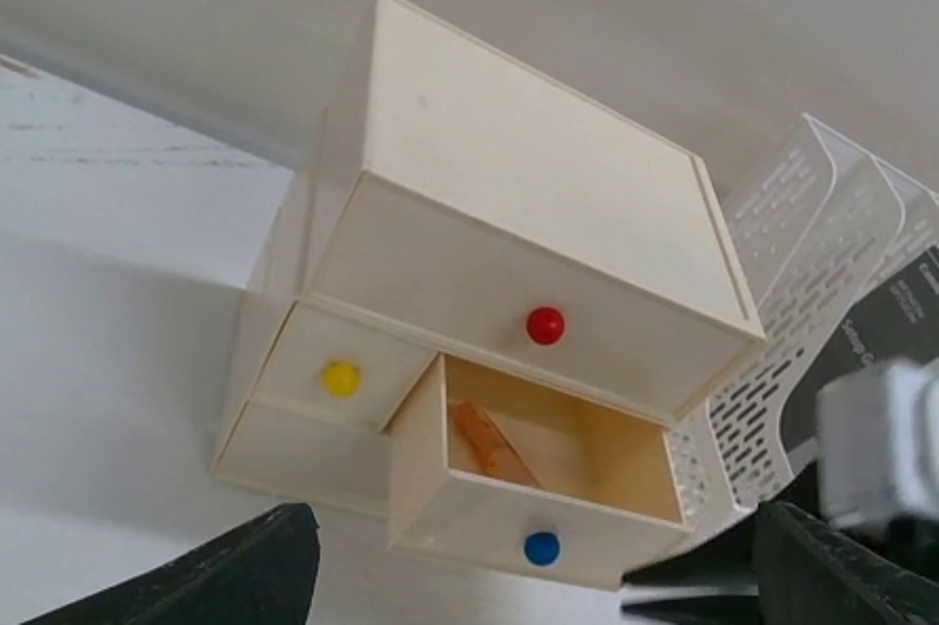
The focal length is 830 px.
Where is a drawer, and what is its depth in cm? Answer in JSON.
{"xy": [478, 508], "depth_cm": 40.5}
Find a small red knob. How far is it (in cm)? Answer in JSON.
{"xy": [544, 323], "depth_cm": 40.4}
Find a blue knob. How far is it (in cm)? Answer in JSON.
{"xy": [540, 546], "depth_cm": 42.9}
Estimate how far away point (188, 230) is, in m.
0.59
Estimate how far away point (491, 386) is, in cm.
51.7
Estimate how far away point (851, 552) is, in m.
0.12
